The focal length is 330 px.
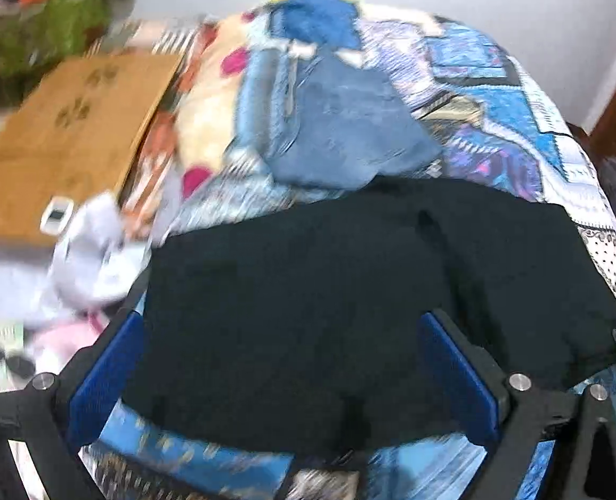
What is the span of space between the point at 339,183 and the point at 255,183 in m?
0.107

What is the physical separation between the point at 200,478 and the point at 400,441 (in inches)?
4.89

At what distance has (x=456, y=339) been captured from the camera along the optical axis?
91 mm

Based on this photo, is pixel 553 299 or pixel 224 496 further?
pixel 553 299

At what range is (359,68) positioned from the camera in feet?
1.763

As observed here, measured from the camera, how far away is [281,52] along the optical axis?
0.524 m

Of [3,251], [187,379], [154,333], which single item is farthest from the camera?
[3,251]

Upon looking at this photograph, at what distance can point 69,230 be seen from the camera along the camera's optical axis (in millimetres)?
283

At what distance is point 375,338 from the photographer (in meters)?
0.216

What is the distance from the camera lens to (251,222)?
0.963 feet

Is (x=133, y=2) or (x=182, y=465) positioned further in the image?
(x=133, y=2)

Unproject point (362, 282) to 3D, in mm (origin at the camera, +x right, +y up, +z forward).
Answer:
(41, -25, 245)

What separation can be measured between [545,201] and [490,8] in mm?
1463

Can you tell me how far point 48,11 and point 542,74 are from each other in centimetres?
254.2

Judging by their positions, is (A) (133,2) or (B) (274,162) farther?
(A) (133,2)

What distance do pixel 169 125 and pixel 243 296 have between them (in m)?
0.389

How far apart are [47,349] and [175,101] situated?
513mm

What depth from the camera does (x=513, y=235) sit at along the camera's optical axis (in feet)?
0.840

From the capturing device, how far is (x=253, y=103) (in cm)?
46.7

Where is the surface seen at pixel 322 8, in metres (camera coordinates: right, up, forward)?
(0.044, 0.542, 0.594)

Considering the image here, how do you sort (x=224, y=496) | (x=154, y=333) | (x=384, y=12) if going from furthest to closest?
(x=384, y=12)
(x=154, y=333)
(x=224, y=496)

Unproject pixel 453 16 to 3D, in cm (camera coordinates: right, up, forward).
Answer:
(75.7, 112.0, 119.8)

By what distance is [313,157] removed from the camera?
0.416 metres
